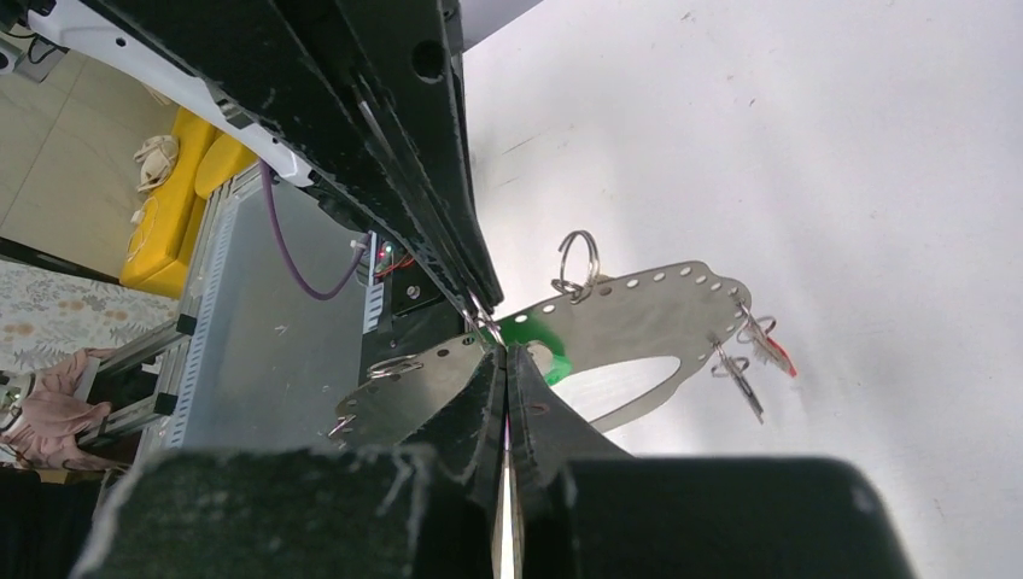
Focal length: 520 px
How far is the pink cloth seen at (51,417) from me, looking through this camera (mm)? Roughly 809 mm.
